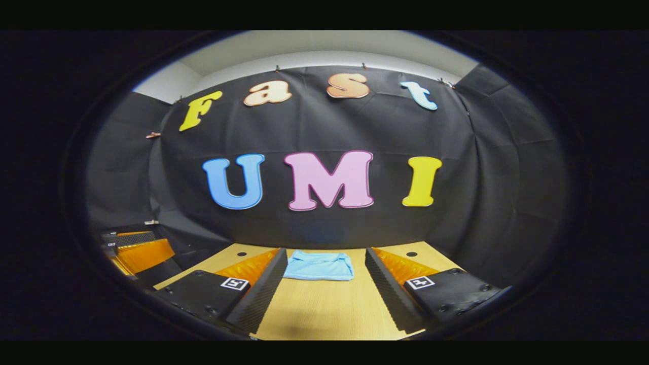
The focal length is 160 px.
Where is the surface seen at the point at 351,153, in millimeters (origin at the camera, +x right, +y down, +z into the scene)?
(112, -197, 618)

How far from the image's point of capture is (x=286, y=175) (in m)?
0.66

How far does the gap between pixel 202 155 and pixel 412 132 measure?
3.438 feet

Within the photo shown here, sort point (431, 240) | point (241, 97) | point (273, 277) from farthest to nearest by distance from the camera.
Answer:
1. point (431, 240)
2. point (241, 97)
3. point (273, 277)

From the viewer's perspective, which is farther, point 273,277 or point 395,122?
point 395,122

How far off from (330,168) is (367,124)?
0.904 feet

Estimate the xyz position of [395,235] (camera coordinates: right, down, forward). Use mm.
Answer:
(377, 248, 733)

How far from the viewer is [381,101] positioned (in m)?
0.54

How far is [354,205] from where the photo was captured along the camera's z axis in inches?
26.98

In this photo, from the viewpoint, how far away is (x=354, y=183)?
65.5 cm

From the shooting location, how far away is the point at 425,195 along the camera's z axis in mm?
662

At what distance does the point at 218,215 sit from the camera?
2.240 ft

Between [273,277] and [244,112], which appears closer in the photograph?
[273,277]

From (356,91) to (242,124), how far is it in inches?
23.09

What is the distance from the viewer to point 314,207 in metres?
0.69

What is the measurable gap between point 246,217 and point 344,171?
0.56m

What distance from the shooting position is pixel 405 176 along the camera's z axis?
639 mm

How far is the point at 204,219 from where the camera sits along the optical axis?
2.116 ft

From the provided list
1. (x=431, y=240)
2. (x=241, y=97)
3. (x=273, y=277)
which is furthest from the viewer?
(x=431, y=240)

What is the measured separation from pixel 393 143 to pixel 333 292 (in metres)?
0.74

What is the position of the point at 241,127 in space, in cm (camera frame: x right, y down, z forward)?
(-42.0, -38.5, 61.0)

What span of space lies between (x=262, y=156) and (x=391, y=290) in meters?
0.70
